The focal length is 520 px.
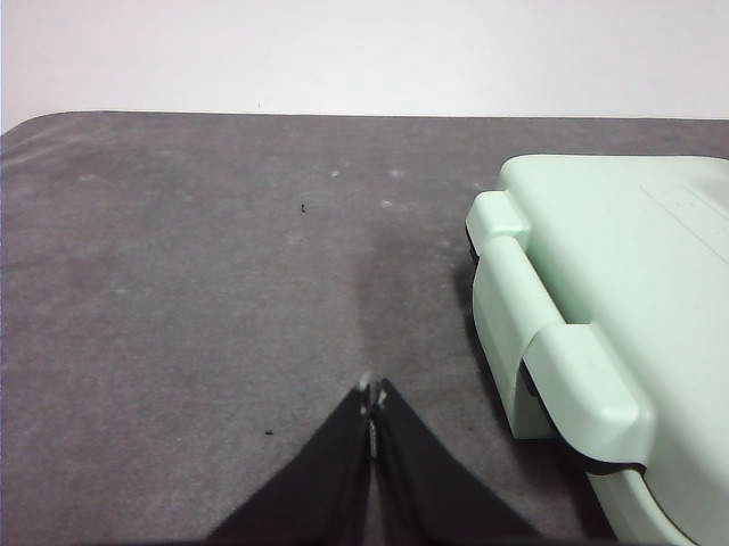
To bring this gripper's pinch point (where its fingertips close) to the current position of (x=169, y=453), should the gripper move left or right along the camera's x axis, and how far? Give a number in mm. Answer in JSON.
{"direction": "left", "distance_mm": 95}

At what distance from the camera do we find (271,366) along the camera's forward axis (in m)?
0.289

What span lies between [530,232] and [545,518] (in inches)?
5.39

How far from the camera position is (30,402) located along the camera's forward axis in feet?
0.863

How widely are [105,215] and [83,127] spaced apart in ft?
0.819

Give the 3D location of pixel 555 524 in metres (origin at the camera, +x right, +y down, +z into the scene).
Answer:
(0.076, 0.105, 0.216)

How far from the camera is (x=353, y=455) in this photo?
0.289 ft

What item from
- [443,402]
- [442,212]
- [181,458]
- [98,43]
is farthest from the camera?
[98,43]

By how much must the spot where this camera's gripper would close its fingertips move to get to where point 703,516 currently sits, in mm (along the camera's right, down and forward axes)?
(96, 42, 29)

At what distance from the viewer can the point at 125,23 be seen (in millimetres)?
605

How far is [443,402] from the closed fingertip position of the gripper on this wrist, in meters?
0.157

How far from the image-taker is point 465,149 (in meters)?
0.589

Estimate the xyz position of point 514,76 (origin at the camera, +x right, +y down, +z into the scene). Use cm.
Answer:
(18.3, -25.7, 67.6)

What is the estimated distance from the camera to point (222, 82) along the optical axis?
2.137 ft

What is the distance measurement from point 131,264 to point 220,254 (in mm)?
61

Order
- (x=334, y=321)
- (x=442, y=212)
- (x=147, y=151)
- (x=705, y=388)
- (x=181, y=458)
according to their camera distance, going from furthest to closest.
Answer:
(x=147, y=151) → (x=442, y=212) → (x=334, y=321) → (x=181, y=458) → (x=705, y=388)

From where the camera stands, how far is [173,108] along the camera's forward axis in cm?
66.5

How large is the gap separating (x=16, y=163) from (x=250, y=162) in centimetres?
22.8

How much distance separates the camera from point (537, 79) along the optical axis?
2.231 feet

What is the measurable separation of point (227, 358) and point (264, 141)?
360 millimetres

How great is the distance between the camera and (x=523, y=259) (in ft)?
0.843

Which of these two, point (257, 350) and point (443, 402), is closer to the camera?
point (443, 402)

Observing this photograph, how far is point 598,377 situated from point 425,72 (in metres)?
0.565

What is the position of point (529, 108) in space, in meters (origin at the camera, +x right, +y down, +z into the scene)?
(0.211, -0.223, 0.702)

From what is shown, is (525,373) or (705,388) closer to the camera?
(705,388)

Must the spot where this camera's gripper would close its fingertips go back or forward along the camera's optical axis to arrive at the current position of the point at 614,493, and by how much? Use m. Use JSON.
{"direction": "forward", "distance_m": 0.065}

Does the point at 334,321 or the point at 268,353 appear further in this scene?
the point at 334,321
